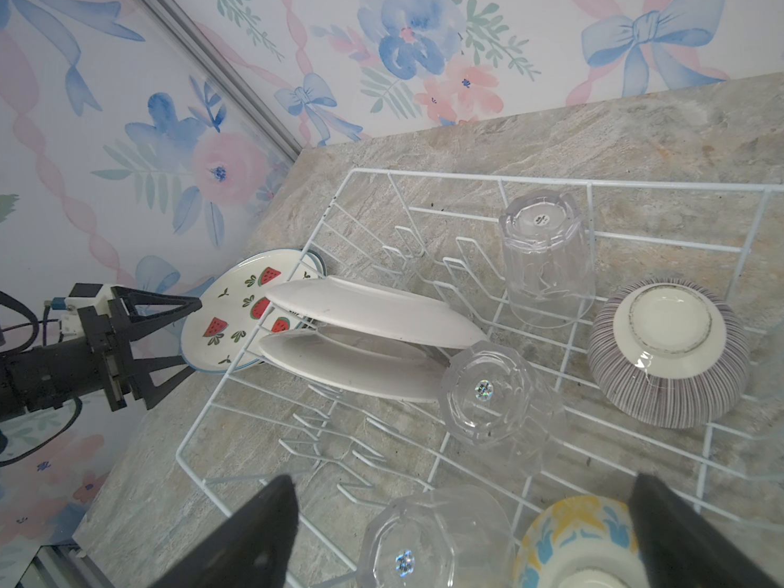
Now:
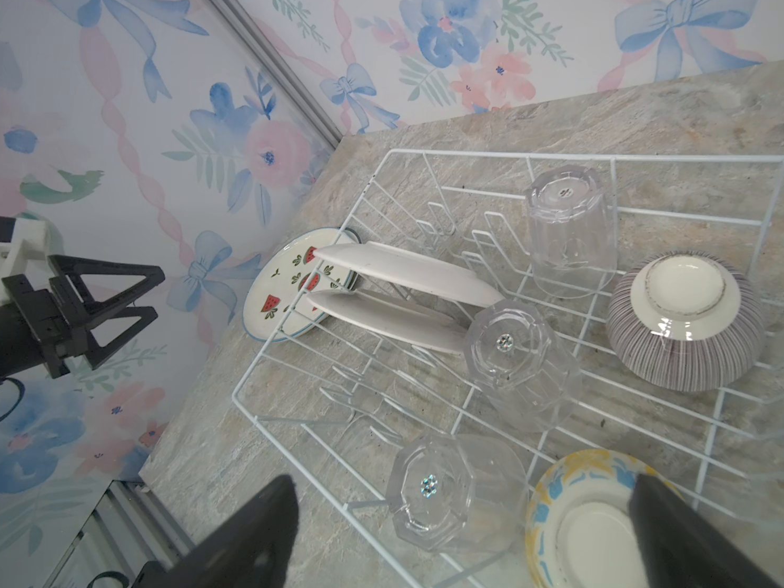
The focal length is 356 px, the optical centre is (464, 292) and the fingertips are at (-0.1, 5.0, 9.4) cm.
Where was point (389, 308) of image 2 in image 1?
[353, 353]
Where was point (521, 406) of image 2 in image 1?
[503, 454]
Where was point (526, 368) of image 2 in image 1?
[509, 422]
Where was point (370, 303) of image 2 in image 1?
[332, 348]
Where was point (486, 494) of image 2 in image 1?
[469, 560]
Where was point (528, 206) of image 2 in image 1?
[502, 232]
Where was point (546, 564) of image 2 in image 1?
out of view
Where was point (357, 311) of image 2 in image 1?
[316, 360]
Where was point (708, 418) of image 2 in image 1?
[697, 457]
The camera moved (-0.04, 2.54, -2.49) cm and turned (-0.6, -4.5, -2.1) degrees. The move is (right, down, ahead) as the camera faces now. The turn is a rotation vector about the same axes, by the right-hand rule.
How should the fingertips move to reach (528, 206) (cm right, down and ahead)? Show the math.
In image 1: (502, 232)
Lens distortion: small
Corrected for the turn = (502, 232) rotated by (0.6, 4.5, 2.1) degrees = (533, 229)
Disparity in y = 229 − 206 = 23 px
Pixels from centre = 229 − 292 = -63 px
Depth = (focal length × move down − pixels from centre × move ahead) / disparity = (356 × 2.54 − (-63) × (-2.49)) / 23 = (904.24 − 156.87) / 23 = 747.37 / 23 = 32.5 cm
Right of the camera ≈ 5.9 cm
Down from the camera ≈ -7.4 cm
From the fingertips = (right, down, depth) − fingertips = (5.9, -7.4, 32.5) − (-0.1, 5.0, 9.4) = (6.0, -12.4, 23.1) cm
Is that point where the fingertips would close? no
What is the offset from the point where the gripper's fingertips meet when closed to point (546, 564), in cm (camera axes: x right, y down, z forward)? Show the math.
In image 1: out of view, so can't triangulate
Depth ≈ 22.4 cm
Right of the camera ≈ 5.3 cm
Down from the camera ≈ 16.1 cm
From the fingertips = (right, down, depth) − fingertips = (5.3, 16.1, 22.4) − (-0.1, 5.0, 9.4) = (5.4, 11.1, 13.0) cm
Is that point where the fingertips would close? no
